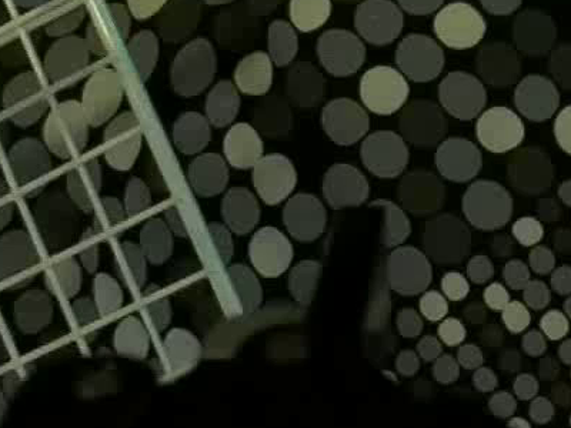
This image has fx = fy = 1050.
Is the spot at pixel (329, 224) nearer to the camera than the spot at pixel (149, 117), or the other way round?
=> The spot at pixel (149, 117).
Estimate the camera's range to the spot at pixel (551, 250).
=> 18.3 in.
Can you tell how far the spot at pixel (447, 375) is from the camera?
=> 19.6 in.
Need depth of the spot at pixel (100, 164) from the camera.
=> 22.5 in.
